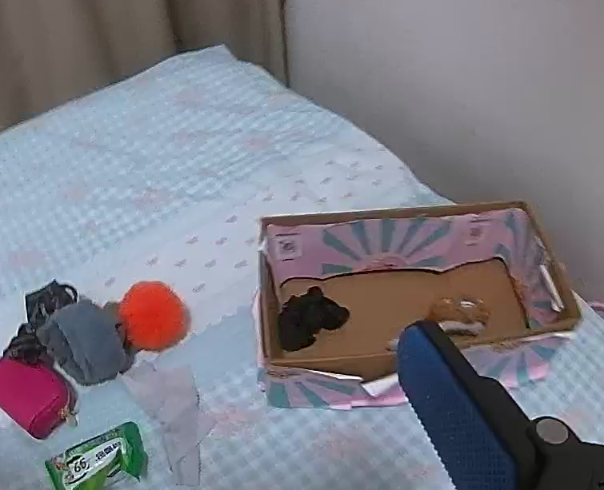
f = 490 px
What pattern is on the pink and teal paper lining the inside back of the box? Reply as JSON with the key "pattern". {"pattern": "sunburst rays"}
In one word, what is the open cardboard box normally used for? Storage
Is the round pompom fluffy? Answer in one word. Yes
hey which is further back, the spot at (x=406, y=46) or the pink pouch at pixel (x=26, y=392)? The spot at (x=406, y=46) is deeper.
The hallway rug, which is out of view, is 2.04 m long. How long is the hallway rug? The hallway rug is 2.04 m long.
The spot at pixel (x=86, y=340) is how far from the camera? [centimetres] That's 45.9 cm.
